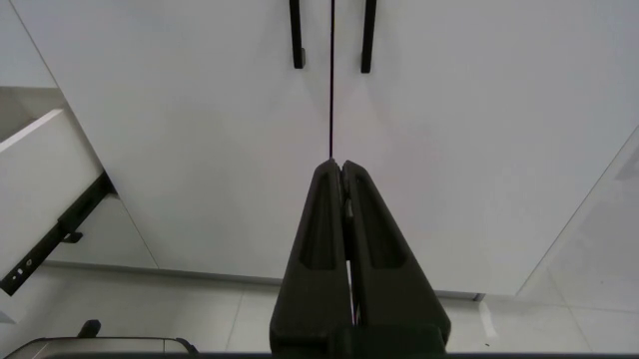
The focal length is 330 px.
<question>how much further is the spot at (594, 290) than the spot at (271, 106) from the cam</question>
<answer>344 millimetres</answer>
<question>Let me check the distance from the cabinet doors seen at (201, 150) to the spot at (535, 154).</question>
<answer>491 millimetres</answer>
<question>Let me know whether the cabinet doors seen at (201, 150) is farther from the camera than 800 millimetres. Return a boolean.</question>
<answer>false</answer>
